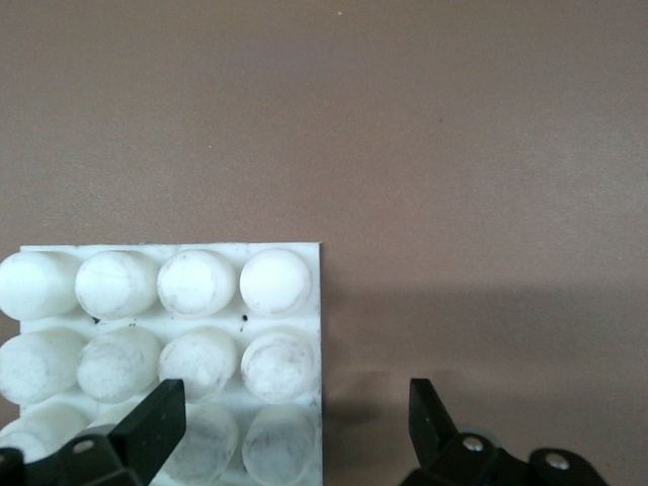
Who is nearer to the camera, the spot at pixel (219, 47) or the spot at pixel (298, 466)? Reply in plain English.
The spot at pixel (298, 466) is closer.
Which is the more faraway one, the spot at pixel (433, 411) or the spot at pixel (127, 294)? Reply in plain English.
The spot at pixel (127, 294) is deeper.
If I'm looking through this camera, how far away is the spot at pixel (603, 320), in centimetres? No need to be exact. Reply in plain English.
Maybe 17 centimeters.
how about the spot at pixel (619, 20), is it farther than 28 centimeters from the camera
No
